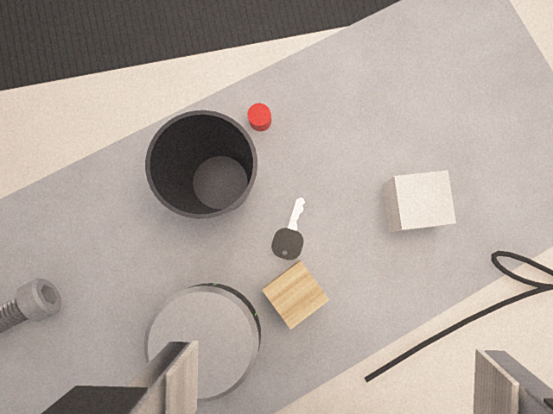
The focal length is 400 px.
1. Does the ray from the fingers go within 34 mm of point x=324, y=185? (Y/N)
N
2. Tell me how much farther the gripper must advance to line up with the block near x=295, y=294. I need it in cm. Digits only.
16.6
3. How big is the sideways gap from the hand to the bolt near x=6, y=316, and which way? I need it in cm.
left: 23.7
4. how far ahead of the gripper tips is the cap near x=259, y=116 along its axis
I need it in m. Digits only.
0.203
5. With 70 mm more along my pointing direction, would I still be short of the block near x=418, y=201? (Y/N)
Y
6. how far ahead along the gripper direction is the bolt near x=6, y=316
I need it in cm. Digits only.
16.3
